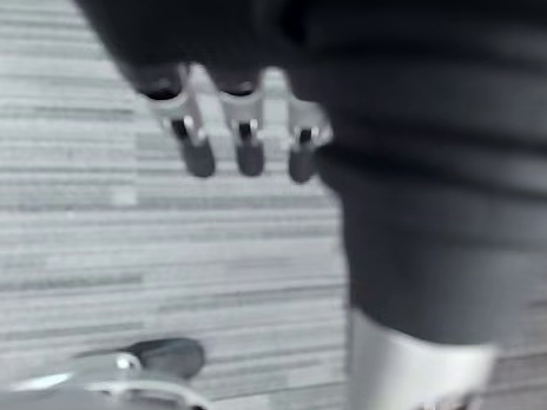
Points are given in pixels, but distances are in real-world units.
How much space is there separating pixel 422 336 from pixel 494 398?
2.483 feet

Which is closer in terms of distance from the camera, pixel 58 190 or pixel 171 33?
pixel 171 33

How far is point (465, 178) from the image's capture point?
0.169 ft

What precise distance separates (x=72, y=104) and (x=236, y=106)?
1.877 ft

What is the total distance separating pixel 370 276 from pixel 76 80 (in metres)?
0.693

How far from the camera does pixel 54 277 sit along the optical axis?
0.548 meters

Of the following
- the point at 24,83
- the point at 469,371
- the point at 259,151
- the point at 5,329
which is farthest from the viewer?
the point at 24,83

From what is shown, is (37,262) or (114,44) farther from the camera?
(37,262)

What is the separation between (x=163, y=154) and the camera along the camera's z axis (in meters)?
0.621

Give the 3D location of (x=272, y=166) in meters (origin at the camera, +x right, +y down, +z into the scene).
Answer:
(0.000, -0.069, 0.652)

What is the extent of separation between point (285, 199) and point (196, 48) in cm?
57.5

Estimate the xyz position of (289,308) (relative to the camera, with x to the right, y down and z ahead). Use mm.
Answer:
(27, 175, 593)

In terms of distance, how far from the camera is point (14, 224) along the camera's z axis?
559mm

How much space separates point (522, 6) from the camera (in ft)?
0.132

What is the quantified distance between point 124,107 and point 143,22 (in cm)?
62.0

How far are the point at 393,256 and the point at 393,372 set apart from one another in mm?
25

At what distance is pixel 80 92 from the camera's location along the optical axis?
0.627 m

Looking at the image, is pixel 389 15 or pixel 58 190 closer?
pixel 389 15

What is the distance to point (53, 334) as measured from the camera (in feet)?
1.734

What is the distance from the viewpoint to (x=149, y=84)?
0.096 m

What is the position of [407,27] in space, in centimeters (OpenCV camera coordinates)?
(1.6, -2.1, 4.4)

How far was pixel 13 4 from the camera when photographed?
0.651 m

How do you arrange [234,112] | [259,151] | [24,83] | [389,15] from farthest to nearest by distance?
1. [24,83]
2. [259,151]
3. [234,112]
4. [389,15]
